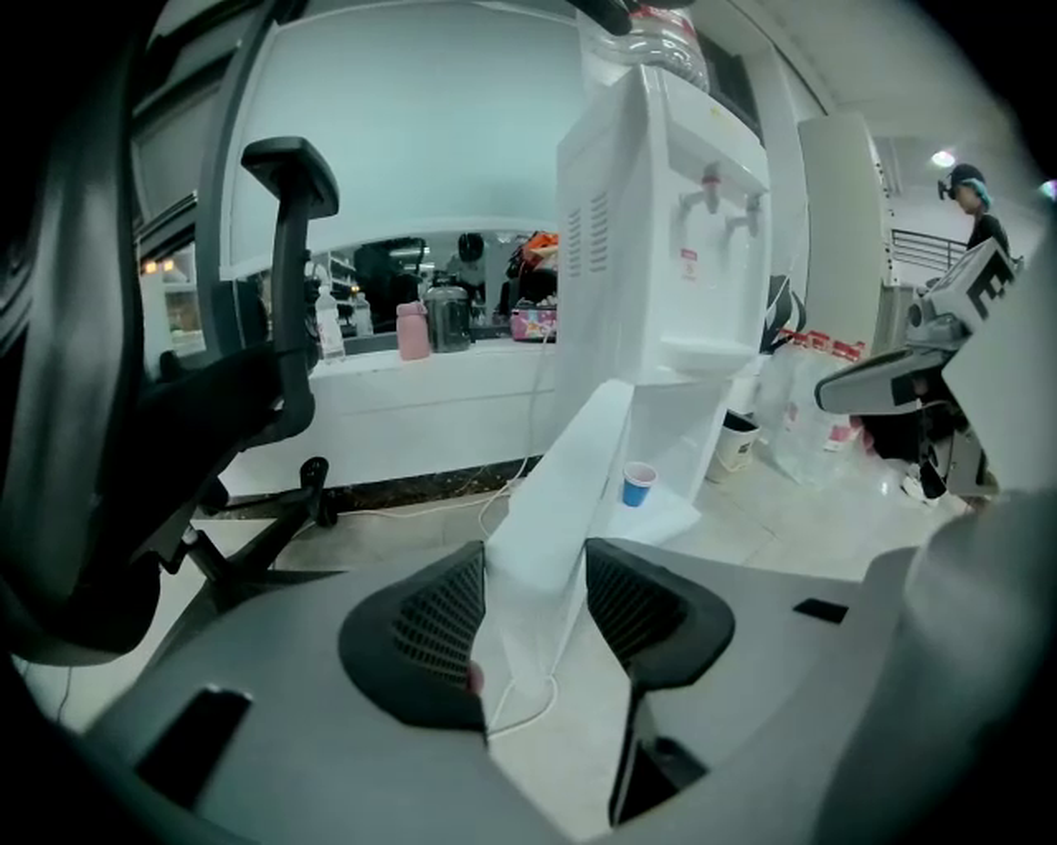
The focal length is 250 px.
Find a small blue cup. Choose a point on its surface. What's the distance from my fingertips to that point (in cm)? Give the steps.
Where the fingertips would meet: at (547, 535), depth ≈ 11.0 cm
Small blue cup: at (638, 486), depth ≈ 47.3 cm
Ahead = object depth − fingertip depth = 47.3 − 11.0 = 36.3 cm
Right of the fingertips ≈ 20.9 cm
Down from the fingertips ≈ 7.9 cm
Total distance = √(ahead² + right² + down²) = √(36.3² + 20.9² + 7.9²) = 42.6 cm
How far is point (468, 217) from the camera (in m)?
0.641
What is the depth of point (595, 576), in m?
0.085
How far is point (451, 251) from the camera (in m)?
0.726
